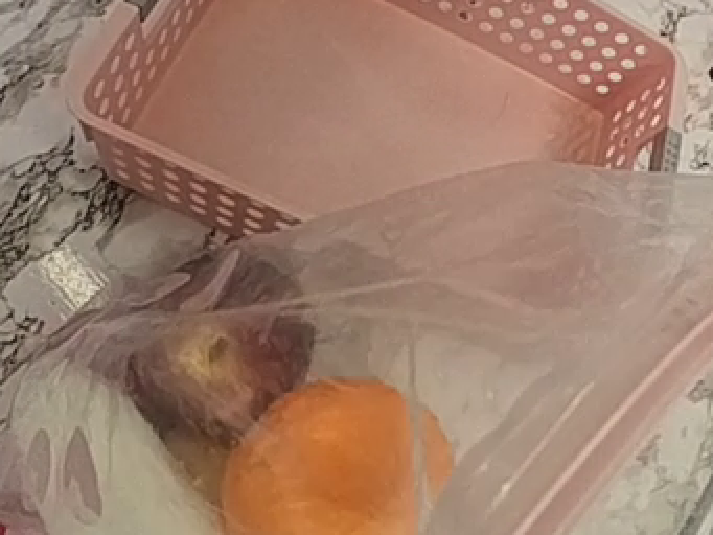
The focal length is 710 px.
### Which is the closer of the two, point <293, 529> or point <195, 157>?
point <293, 529>

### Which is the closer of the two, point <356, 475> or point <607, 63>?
point <356, 475>

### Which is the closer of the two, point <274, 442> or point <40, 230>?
point <274, 442>

